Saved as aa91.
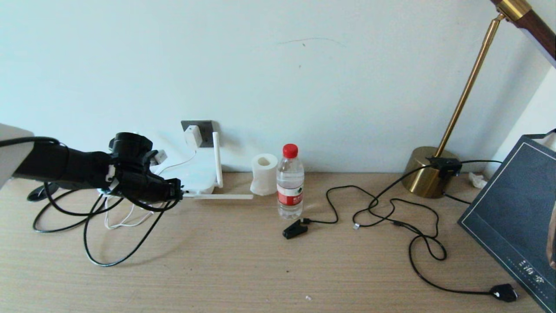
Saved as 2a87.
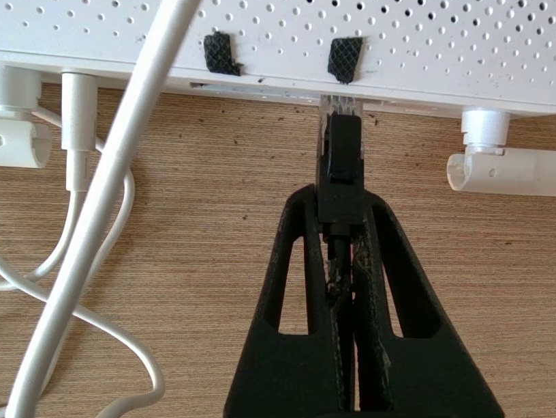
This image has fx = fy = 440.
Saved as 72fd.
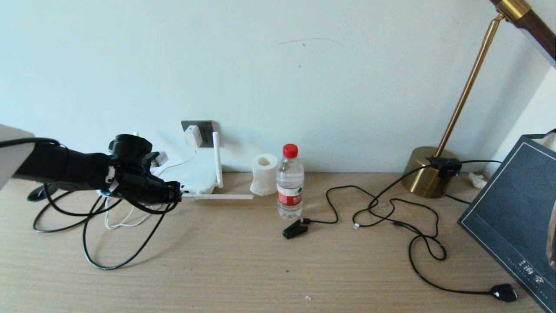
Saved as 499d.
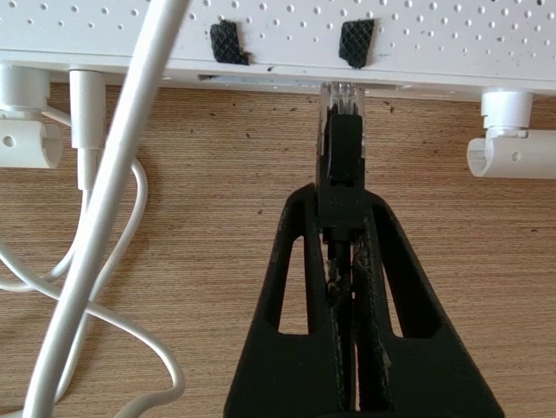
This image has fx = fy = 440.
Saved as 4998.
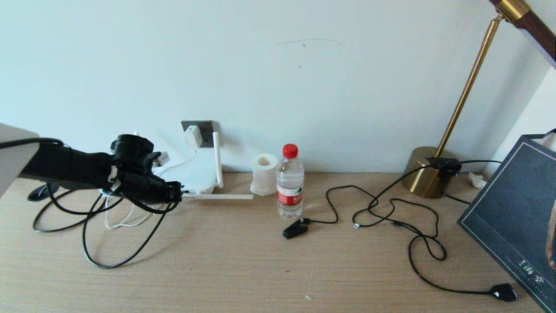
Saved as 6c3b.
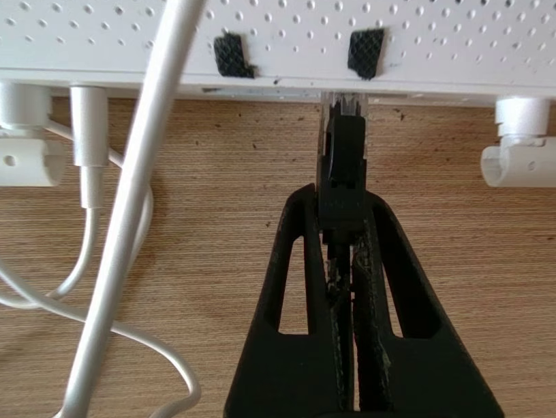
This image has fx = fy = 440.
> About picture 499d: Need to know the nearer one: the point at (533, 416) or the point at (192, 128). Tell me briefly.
the point at (192, 128)
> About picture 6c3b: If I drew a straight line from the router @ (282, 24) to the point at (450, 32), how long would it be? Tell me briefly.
Looks like 4 centimetres.
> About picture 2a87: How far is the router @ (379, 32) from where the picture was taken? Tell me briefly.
11 centimetres.
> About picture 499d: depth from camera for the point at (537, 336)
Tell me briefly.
Close to 16 centimetres.
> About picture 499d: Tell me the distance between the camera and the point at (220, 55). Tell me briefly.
That's 11 centimetres.
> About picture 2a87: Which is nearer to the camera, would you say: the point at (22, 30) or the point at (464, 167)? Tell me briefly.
Closer: the point at (22, 30)
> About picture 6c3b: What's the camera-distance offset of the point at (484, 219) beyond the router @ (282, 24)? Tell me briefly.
I'd say 5 centimetres.
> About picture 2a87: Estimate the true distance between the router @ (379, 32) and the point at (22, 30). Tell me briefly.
My estimate is 8 centimetres.
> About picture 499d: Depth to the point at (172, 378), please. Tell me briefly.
It's about 15 centimetres away.
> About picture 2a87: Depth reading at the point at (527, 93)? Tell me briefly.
The camera is 12 centimetres from the point at (527, 93).
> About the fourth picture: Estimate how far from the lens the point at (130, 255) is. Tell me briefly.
15 centimetres, roughly.
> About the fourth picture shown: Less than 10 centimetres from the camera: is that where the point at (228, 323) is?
no
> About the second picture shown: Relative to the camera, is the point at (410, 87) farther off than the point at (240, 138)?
no
